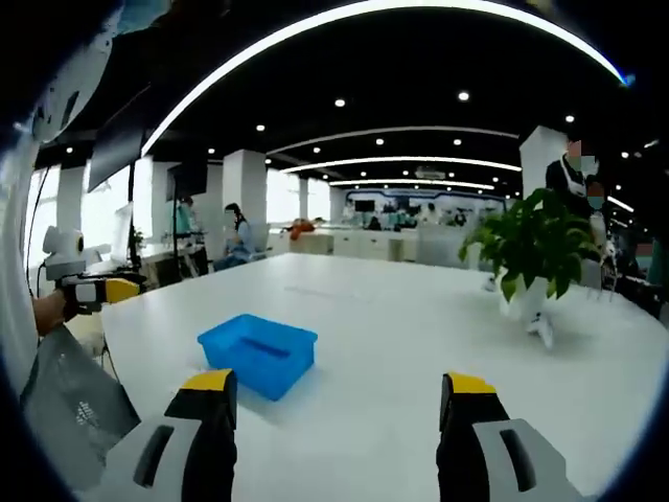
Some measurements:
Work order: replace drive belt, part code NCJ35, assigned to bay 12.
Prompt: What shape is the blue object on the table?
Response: It is a shallow rectangular box.

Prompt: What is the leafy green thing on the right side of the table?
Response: A potted plant

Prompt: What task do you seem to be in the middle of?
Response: Handling items on a table

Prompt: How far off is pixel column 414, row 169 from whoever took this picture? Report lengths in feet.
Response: 16

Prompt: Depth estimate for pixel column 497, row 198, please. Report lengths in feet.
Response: 13

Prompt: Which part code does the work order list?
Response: NCJ35

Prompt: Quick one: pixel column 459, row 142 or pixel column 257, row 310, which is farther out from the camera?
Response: pixel column 459, row 142

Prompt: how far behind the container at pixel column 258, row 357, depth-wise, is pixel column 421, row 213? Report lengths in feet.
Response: 14

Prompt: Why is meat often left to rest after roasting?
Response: So it keeps its juices

